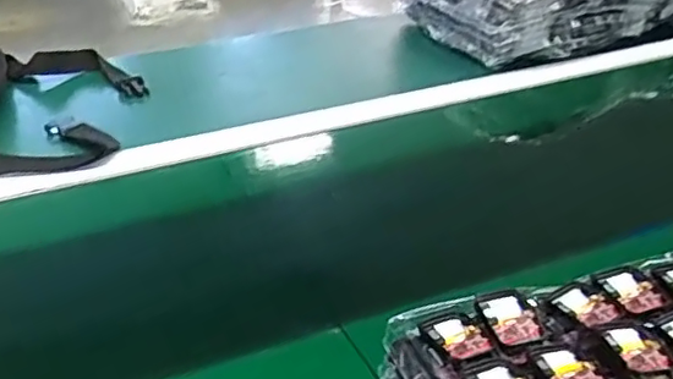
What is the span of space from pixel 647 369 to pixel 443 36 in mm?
745

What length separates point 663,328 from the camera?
1.583 feet

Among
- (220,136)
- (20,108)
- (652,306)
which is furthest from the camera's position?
(20,108)

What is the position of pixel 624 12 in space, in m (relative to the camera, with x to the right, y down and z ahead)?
(0.413, -0.256, 1.090)

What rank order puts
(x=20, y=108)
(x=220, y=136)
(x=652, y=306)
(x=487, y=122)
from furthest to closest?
(x=487, y=122), (x=20, y=108), (x=220, y=136), (x=652, y=306)

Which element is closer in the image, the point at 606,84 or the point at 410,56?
the point at 606,84

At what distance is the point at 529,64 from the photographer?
106.0 cm

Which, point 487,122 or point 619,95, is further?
point 619,95

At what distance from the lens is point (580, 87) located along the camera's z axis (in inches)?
40.98

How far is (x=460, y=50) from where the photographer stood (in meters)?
1.08

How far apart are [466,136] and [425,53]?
0.573 feet

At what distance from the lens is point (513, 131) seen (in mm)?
1074

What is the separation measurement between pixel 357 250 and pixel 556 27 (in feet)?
1.50

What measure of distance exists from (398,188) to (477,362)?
2.325 ft

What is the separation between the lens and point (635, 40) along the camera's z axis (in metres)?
1.12

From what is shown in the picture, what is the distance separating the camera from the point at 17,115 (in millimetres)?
952

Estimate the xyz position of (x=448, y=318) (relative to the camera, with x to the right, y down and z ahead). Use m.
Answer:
(0.074, 0.087, 0.481)

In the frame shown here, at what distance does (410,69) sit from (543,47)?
0.781 feet

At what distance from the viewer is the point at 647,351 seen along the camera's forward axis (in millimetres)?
465

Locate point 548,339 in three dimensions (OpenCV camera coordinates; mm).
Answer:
(138, 99, 480)

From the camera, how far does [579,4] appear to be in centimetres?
104.3

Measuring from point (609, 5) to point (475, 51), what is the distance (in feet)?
0.66

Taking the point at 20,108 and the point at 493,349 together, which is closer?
the point at 493,349
